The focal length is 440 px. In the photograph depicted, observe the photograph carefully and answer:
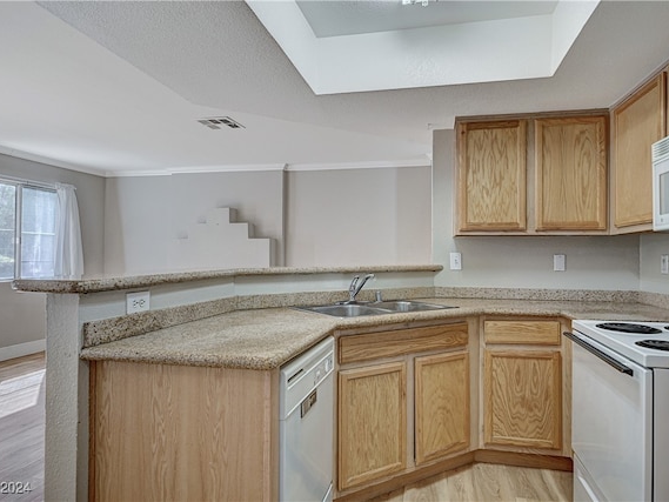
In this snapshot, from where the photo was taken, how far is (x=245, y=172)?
5.89 meters

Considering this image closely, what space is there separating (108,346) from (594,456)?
1.87 m

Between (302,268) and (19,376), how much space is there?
11.3ft

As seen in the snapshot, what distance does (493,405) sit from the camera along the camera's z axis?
244cm

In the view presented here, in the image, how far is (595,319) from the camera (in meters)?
2.13

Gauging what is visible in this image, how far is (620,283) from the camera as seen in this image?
9.37 ft

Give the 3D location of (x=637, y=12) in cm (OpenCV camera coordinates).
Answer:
(112, -88, 161)

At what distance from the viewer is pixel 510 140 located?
109 inches

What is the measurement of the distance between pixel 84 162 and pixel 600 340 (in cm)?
606

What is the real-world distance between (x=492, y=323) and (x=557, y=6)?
161 centimetres

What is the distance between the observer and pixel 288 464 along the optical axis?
1380 millimetres

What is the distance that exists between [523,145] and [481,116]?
1.06 ft

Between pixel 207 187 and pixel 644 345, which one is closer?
pixel 644 345

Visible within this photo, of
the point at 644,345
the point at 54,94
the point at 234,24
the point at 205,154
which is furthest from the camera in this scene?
the point at 205,154

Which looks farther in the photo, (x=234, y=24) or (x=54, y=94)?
(x=54, y=94)

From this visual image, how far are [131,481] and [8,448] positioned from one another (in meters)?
1.86

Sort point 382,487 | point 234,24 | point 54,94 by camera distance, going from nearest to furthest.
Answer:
1. point 234,24
2. point 382,487
3. point 54,94

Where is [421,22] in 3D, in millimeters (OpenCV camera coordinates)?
(451, -1180, 2259)

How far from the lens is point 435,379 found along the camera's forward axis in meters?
2.27

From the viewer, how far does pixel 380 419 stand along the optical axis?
207 centimetres

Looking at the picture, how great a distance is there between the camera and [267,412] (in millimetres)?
1299

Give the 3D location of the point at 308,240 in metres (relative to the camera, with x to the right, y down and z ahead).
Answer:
(-0.34, -0.14, 5.81)

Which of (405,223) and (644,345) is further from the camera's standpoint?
(405,223)
